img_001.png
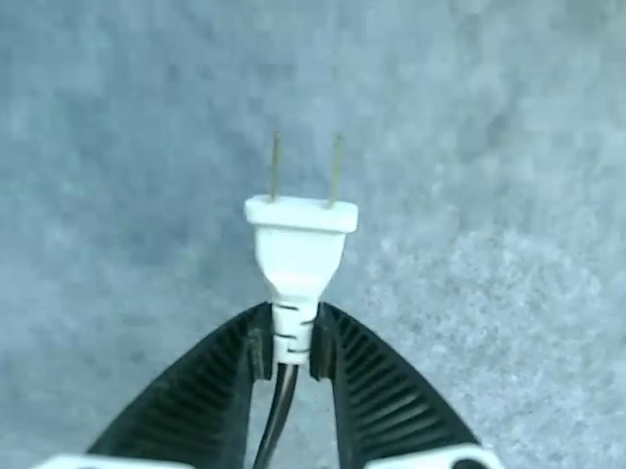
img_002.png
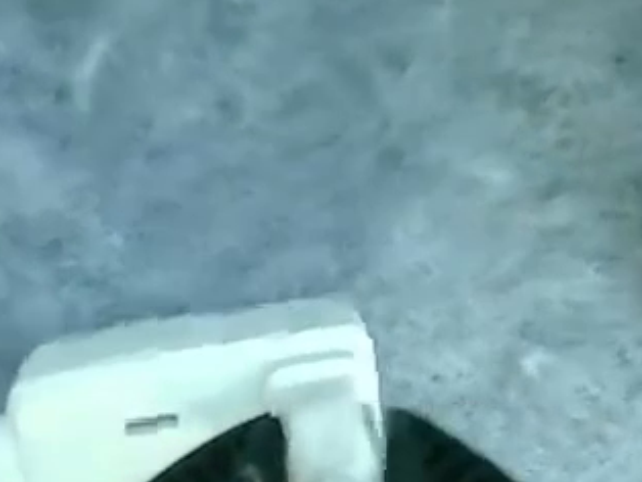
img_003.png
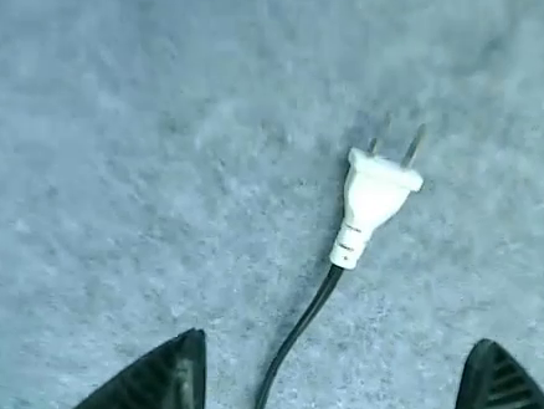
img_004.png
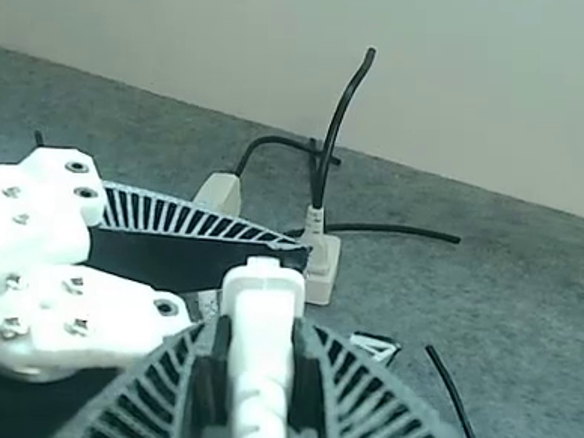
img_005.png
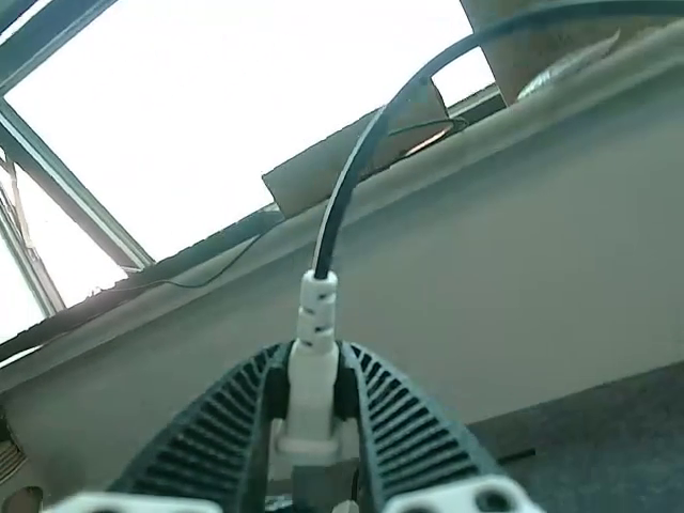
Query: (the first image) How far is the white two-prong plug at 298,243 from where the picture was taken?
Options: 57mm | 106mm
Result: 106mm
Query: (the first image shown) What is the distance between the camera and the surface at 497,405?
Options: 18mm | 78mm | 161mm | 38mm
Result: 161mm
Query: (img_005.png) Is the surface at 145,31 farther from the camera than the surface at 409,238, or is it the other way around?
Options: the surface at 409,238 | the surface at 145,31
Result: the surface at 145,31
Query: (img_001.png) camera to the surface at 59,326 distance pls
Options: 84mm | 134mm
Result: 134mm
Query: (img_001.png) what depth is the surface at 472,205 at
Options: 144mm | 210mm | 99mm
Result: 144mm
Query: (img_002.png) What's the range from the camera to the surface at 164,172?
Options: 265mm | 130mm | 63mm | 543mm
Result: 130mm
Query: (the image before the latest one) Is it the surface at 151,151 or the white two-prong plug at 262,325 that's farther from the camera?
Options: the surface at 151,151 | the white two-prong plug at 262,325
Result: the surface at 151,151
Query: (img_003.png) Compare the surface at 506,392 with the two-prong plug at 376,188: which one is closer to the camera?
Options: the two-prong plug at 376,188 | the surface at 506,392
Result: the surface at 506,392
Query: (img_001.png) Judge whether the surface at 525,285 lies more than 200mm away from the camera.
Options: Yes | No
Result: No
